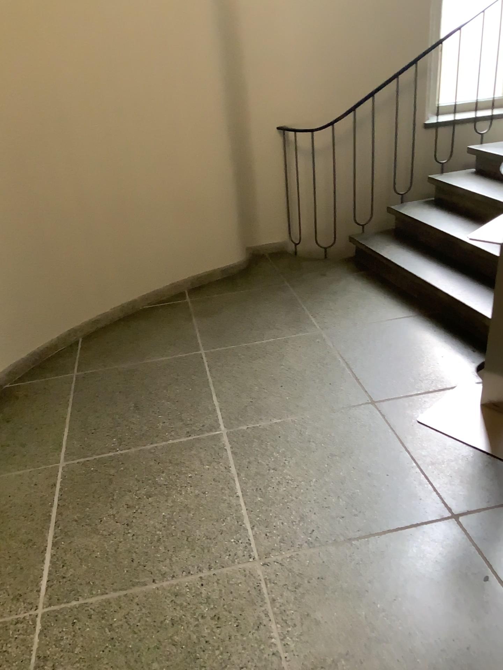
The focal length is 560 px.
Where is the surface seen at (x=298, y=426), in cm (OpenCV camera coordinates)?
(21, 42, 237)

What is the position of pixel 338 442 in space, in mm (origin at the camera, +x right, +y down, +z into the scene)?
(355, 465, 2254)

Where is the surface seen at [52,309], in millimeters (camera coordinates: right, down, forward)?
(-1108, -106, 3113)

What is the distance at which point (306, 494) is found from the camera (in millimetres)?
2010

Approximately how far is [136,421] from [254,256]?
2078mm

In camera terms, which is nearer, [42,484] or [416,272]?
[42,484]

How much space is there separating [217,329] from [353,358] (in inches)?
33.1

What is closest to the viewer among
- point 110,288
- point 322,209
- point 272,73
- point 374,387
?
point 374,387

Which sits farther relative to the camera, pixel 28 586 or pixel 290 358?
pixel 290 358

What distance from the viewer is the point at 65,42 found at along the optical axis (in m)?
2.83

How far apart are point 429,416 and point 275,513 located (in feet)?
2.70

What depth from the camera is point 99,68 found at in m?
3.00

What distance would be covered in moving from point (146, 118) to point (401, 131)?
78.1 inches

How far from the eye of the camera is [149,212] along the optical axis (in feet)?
11.4

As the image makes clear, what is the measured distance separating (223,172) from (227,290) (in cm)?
79

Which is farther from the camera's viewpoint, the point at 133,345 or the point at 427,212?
the point at 427,212

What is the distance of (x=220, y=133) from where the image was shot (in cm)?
362

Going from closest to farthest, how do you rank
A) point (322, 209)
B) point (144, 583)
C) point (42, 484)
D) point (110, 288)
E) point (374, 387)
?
point (144, 583) → point (42, 484) → point (374, 387) → point (110, 288) → point (322, 209)

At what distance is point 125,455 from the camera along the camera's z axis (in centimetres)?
229

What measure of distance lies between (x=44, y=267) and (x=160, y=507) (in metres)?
1.61

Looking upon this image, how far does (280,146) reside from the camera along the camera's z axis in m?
4.02

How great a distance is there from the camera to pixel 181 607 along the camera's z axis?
1645 millimetres

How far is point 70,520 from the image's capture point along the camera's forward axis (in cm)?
199
